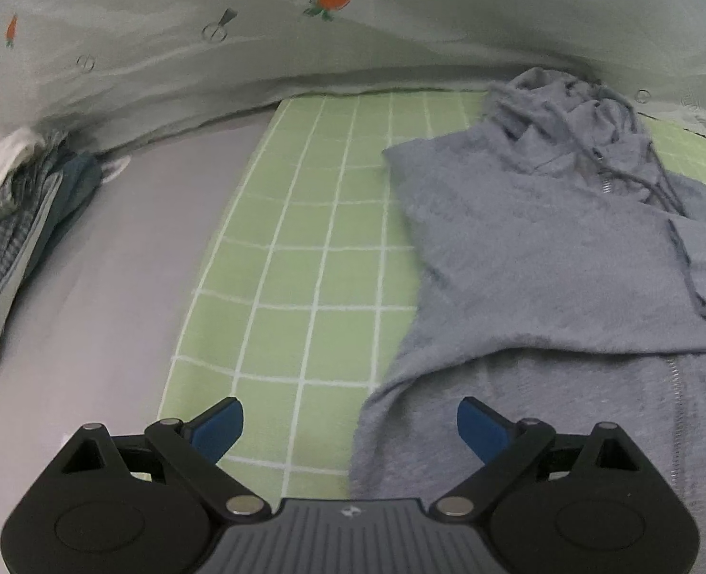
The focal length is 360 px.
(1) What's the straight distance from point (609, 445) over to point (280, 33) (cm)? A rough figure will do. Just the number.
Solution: 44
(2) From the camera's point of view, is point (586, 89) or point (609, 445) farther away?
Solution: point (586, 89)
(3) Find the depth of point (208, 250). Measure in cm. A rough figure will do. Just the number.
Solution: 24
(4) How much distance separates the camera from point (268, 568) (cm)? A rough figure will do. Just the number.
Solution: 4
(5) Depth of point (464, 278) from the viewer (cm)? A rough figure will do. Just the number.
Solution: 20
